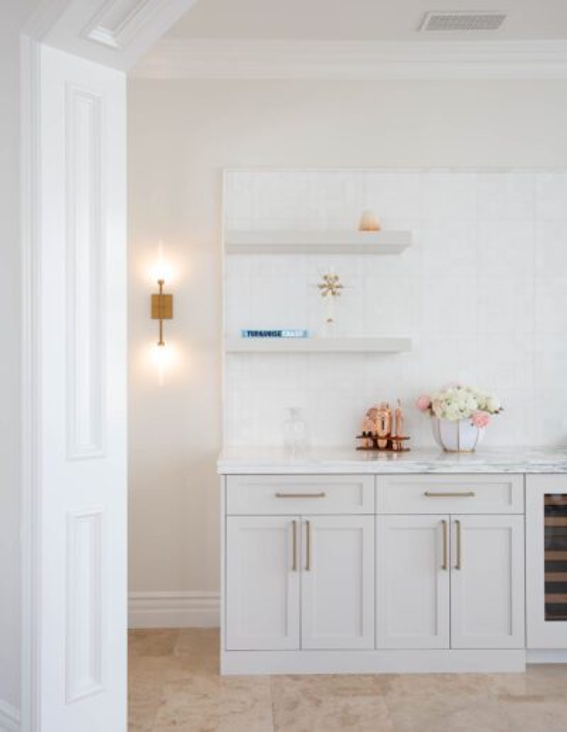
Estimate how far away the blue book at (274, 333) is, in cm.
382.4
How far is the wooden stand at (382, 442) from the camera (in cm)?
381.2
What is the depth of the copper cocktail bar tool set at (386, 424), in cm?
384.2
